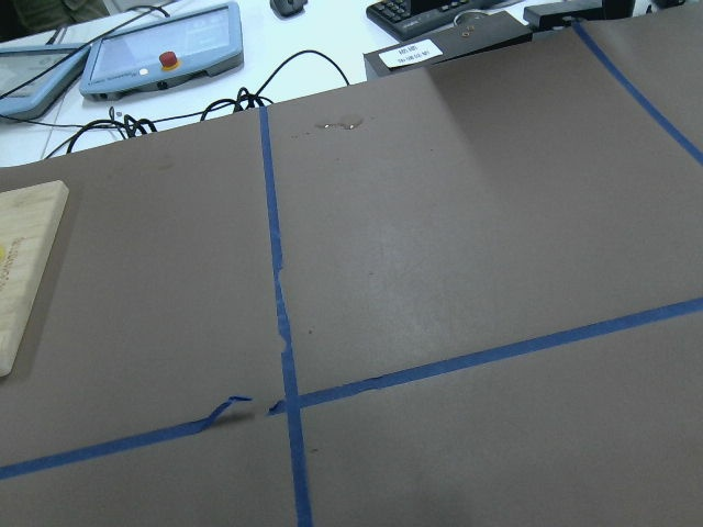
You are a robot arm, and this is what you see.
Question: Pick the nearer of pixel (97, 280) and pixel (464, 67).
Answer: Pixel (97, 280)

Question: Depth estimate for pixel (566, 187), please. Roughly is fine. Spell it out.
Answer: Forty-seven centimetres

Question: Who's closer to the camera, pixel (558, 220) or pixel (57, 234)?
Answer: Pixel (558, 220)

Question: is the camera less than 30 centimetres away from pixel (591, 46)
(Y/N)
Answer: N

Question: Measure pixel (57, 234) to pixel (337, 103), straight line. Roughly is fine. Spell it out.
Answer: Thirty-four centimetres

